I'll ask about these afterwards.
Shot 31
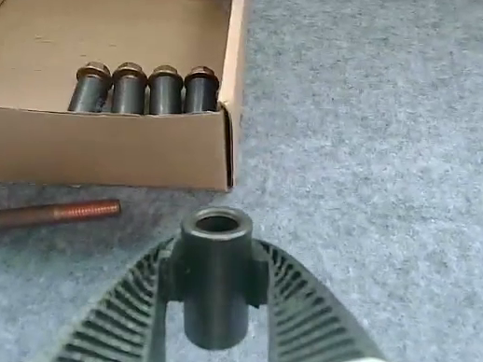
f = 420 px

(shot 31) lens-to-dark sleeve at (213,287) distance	4.4 in.
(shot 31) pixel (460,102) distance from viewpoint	9.9 in.
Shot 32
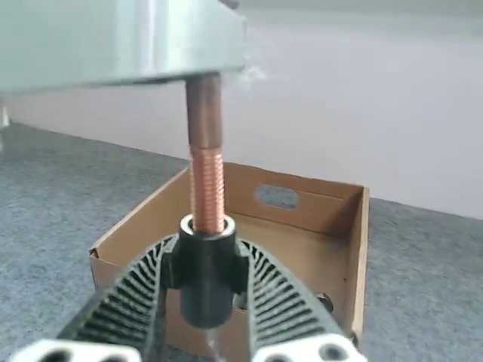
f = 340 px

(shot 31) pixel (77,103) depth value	9.1 in.
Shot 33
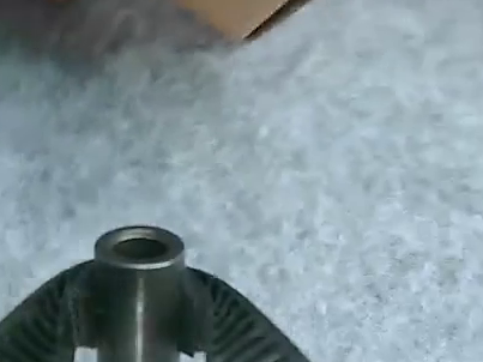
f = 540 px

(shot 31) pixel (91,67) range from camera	9.4 in.
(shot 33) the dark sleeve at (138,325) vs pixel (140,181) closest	The dark sleeve at (138,325).
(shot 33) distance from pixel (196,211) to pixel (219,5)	2.4 in.
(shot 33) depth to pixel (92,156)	6.3 in.
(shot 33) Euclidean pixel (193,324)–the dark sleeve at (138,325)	0.5 in.
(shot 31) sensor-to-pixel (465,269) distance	7.7 in.
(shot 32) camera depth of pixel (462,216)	16.3 in.
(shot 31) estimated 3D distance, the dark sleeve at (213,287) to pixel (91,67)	6.8 in.
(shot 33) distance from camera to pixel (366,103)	7.3 in.
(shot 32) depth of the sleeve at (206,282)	4.4 in.
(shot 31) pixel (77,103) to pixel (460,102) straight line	8.7 in.
